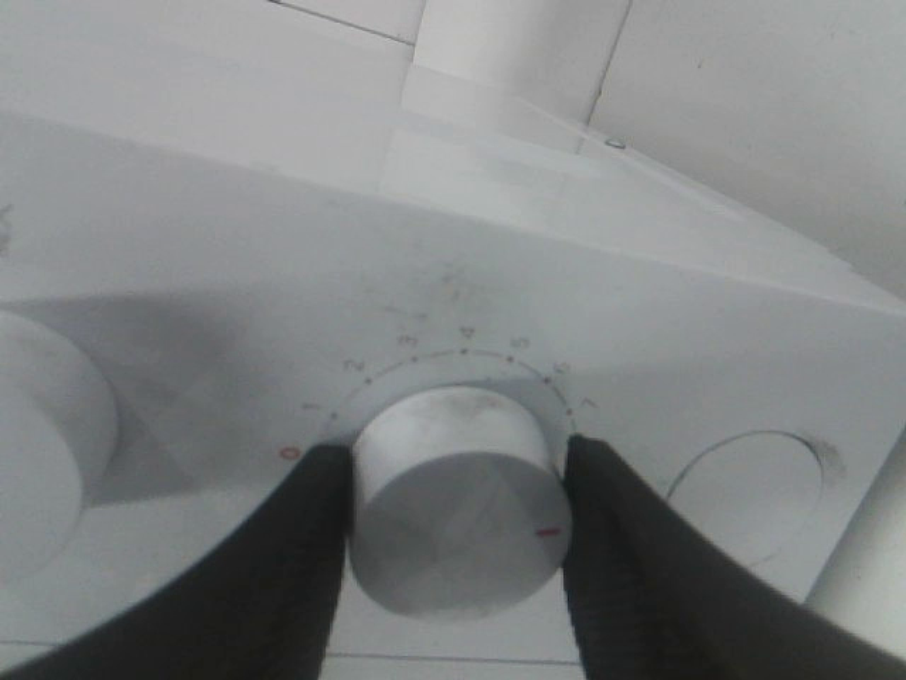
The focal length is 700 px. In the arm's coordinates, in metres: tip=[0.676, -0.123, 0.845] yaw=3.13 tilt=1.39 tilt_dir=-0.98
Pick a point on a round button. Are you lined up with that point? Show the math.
Round button: at (58, 410)
Going straight down, the gripper lands at: (454, 498)
Gap right in the picture ≈ 0.014 m, ignoring height (the point only appears left of the landing spot because of the viewpoint)
Gap up in the picture ≈ 0.002 m
Picture right, in the arm's axes = (cos(yaw), sin(yaw)) = (cos(3.13), sin(3.13)) = (-1.000, 0.012)
Picture up, in the arm's axes = (-sin(yaw), cos(yaw)) = (-0.012, -1.000)
Move = gap right · picture right + gap up · picture up = 0.014 · (-1.000, 0.012) + 0.002 · (-0.012, -1.000) = (-0.014, -0.002) m
New position = tip + move = (0.676, -0.123) + (-0.014, -0.002) = (0.662, -0.125) m
Length of the move = √((-0.014)² + (-0.002)²) = 0.014 m
Lined up (within 0.02 m)? 0.014 < 0.02, so yes
